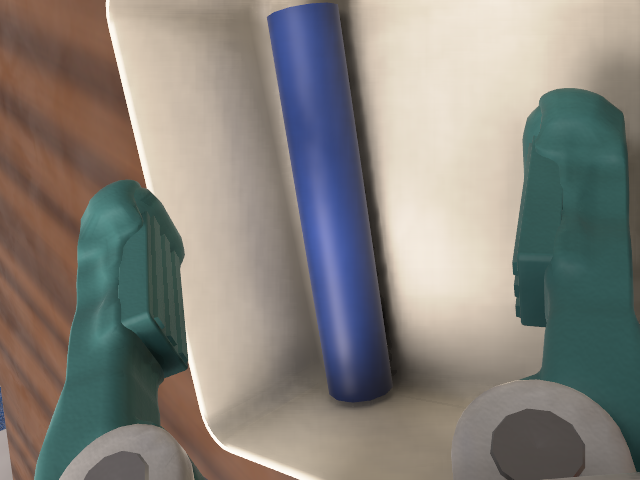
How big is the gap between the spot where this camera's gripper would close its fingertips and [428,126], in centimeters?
4.3

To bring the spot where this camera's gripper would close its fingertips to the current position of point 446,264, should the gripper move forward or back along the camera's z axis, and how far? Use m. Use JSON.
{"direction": "forward", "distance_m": 0.037}

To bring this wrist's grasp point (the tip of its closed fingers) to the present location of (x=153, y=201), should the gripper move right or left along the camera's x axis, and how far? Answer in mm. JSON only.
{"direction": "left", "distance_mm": 38}

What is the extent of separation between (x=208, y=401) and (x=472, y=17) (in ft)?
0.404

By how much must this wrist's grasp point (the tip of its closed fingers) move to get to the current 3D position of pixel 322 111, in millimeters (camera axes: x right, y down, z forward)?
(-3, -21, 33)

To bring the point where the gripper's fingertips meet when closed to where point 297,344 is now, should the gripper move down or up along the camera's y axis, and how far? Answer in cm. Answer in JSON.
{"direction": "down", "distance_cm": 4.7}

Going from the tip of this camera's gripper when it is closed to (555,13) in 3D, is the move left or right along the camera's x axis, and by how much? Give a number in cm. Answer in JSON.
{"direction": "right", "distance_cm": 4.6}

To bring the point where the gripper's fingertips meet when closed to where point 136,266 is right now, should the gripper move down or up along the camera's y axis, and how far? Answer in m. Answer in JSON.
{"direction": "down", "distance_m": 0.017}

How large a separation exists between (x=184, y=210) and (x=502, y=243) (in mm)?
86

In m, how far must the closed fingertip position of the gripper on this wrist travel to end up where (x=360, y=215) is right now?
0.042

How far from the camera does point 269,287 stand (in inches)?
7.31

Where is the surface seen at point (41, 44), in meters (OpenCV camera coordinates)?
(-0.147, -0.103, 0.311)

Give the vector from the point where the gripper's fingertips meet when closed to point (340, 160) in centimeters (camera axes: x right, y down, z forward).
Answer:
(0.2, -0.9, 3.6)

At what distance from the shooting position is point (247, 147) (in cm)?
18.1

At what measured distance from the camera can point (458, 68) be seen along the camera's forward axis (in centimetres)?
14.3

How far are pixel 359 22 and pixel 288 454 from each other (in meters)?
0.116

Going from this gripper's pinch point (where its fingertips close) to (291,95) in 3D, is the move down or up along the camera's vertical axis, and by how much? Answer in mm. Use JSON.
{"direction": "up", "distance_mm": 26}

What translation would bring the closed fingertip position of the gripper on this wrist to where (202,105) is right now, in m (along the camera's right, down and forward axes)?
(-0.038, -0.026, 0.048)

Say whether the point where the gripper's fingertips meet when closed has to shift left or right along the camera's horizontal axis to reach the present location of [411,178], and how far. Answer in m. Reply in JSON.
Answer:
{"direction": "right", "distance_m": 0.021}

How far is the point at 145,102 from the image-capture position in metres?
0.158
